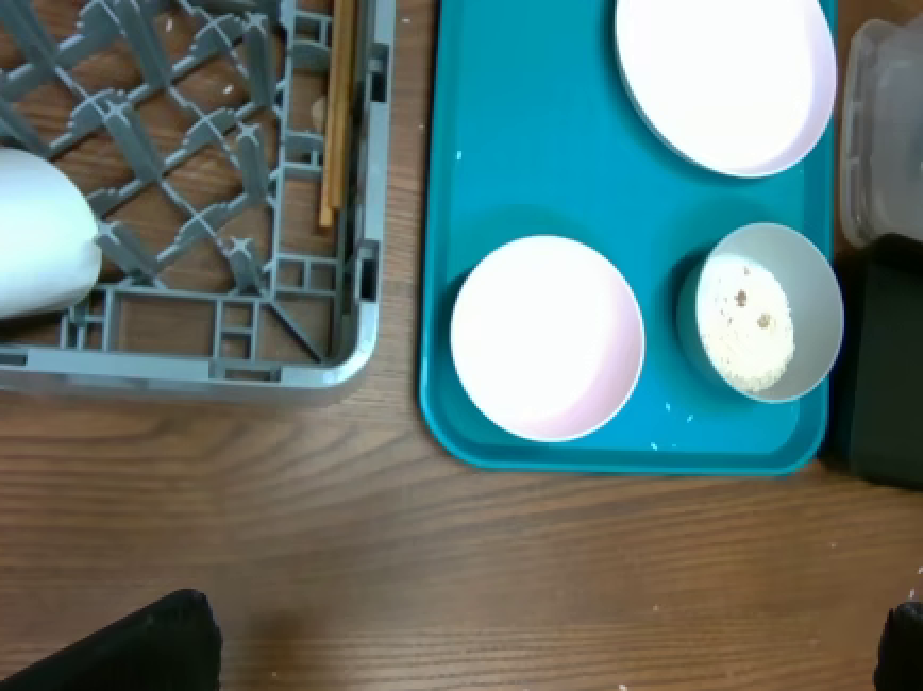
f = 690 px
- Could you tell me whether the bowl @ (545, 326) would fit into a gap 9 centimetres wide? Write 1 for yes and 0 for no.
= 0
